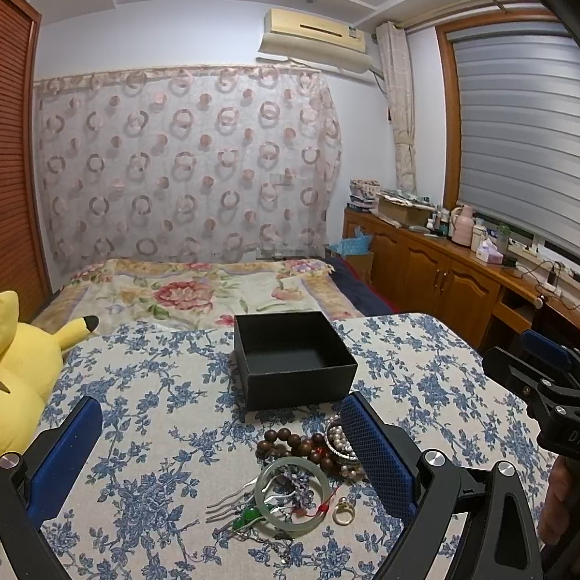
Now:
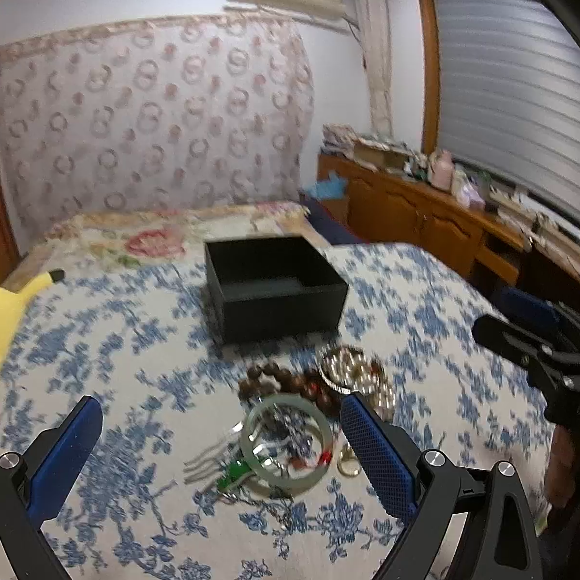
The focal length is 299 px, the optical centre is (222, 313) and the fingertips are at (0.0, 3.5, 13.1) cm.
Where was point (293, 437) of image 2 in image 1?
[297, 491]
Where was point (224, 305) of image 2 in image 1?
[249, 377]
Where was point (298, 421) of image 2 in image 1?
[304, 478]
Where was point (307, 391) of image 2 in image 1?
[313, 454]
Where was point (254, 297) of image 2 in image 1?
[275, 372]
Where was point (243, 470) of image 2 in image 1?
[255, 515]
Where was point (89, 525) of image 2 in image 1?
[123, 549]
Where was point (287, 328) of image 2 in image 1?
[301, 398]
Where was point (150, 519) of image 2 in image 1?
[175, 548]
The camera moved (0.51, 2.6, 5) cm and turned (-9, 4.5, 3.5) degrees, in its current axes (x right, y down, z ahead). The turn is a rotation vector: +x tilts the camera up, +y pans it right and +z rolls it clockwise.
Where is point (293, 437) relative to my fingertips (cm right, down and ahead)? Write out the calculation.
Match in image 1: (297, 491)
Lens distortion: too large to triangulate
Estimated depth ≈ 20.5 cm
Right of the camera ≈ 5.3 cm
Down from the camera ≈ 9.3 cm
From the fingertips = (right, down, depth) - fingertips = (5.3, 9.3, 20.5) - (0.0, 3.5, 13.1) = (5.3, 5.8, 7.4) cm
Is that point where the fingertips would close? no
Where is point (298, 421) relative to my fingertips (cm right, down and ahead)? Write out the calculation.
Match in image 1: (304, 478)
Lens distortion: too large to triangulate
Estimated depth ≈ 21.3 cm
Right of the camera ≈ 5.9 cm
Down from the camera ≈ 8.2 cm
From the fingertips = (right, down, depth) - fingertips = (5.9, 8.2, 21.3) - (0.0, 3.5, 13.1) = (5.9, 4.7, 8.2) cm
Is that point where the fingertips would close? no
